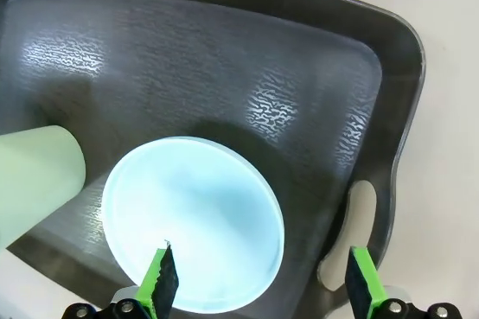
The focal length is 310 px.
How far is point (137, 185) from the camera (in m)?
0.17
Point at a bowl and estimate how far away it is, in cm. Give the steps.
Pixel: (193, 224)
Opposite edges: (110, 172), (277, 273)
Size in the image = √((277 − 110)² + (273 − 172)²) = 195 px
Actual size ≈ 11.2 cm
Depth = focal length × actual size / size in the image = 310 × 11.2 / 195 = 17.8 cm
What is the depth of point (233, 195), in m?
0.17
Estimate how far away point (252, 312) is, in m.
0.25
